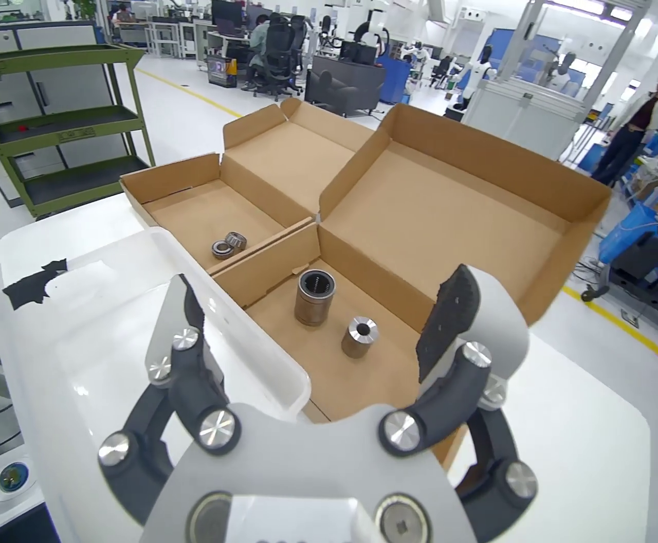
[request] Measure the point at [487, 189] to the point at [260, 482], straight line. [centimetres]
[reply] 43.0 centimetres
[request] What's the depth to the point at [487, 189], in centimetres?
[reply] 35.5 centimetres
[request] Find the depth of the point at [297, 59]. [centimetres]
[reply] 324.0 centimetres
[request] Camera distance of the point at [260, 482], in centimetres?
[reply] 4.8 centimetres
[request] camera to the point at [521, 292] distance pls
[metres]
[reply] 0.304 metres
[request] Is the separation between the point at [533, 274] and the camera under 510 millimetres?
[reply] yes
